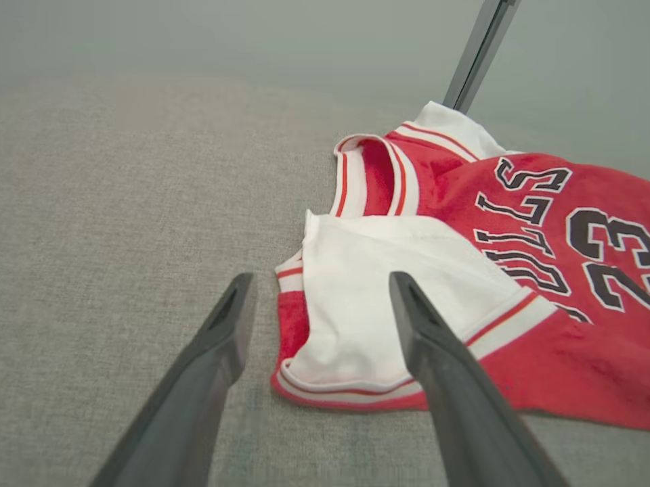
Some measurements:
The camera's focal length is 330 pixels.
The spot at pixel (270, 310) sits one hundred seventy-four millimetres from the camera.
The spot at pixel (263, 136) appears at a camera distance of two hundred ninety-seven millimetres.
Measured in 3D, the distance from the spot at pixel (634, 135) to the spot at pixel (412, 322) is one thousand thirty millimetres.
